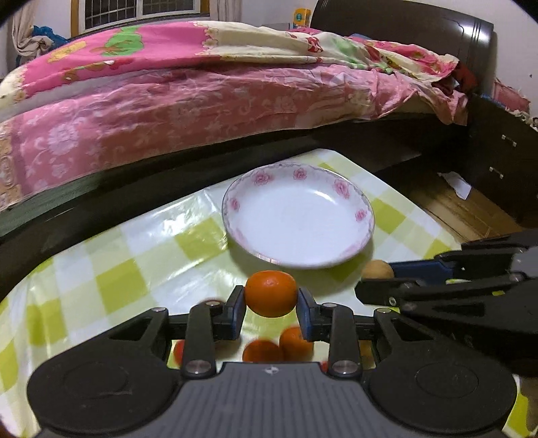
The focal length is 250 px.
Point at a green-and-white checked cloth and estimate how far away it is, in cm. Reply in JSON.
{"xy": [172, 257], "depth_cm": 26.9}
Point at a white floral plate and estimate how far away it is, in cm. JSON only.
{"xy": [294, 215], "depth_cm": 32.0}
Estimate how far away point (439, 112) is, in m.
0.681
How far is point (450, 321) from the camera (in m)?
0.078
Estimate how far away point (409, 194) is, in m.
0.890
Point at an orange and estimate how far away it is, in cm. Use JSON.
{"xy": [269, 291], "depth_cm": 13.8}
